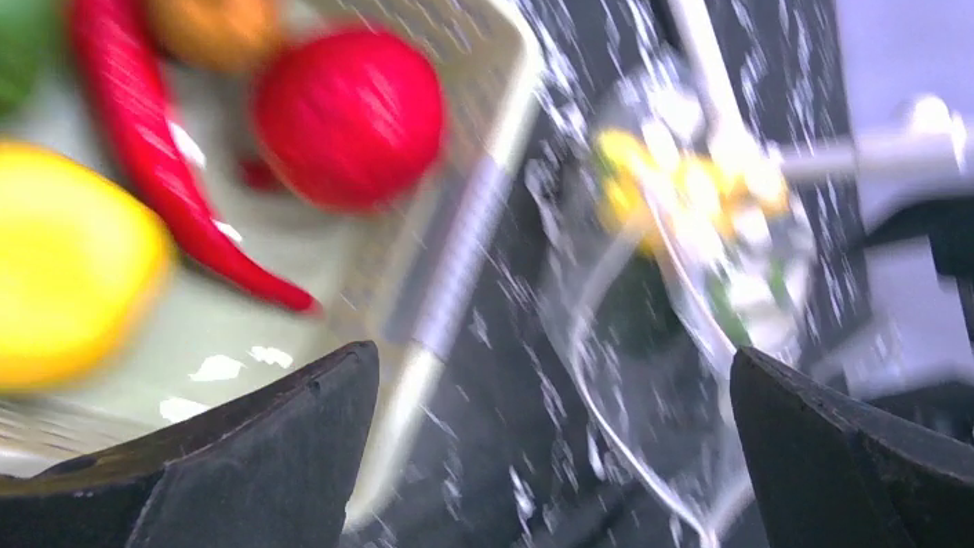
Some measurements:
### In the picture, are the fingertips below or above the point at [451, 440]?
above

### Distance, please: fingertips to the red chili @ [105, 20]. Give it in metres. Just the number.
0.184

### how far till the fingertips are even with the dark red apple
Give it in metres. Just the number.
0.099

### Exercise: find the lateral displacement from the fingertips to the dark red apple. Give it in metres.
left by 0.072

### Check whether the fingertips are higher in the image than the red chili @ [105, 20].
no

